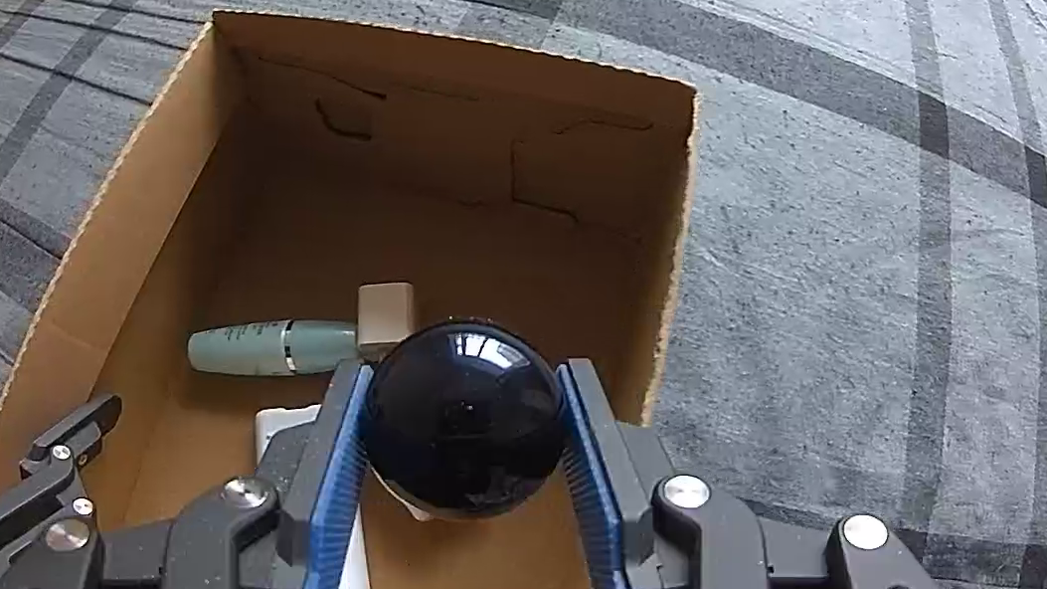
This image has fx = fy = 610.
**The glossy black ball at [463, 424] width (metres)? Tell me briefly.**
0.035 m, roughly.

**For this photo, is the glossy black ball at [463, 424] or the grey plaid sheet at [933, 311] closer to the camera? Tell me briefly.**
the glossy black ball

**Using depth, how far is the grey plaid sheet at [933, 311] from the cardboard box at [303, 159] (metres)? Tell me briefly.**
Looks like 0.379 m.

